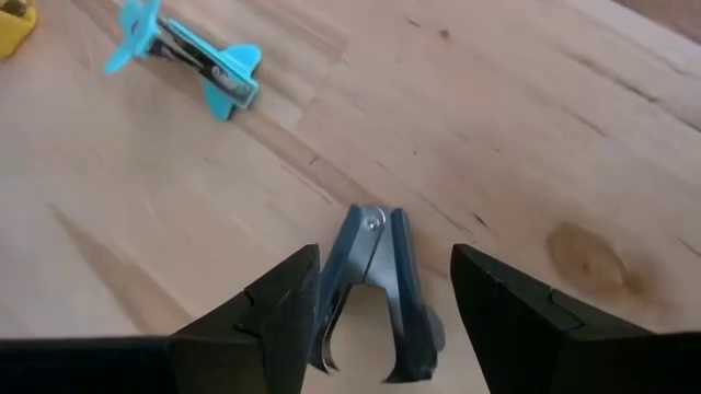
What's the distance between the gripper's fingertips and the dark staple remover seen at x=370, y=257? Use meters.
0.015 m.
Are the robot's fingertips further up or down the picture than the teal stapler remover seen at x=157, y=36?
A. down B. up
A
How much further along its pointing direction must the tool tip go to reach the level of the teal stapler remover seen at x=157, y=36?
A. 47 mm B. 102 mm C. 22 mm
C
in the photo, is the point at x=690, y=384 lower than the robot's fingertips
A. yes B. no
A
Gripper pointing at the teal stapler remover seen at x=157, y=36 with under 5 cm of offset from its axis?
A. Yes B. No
B
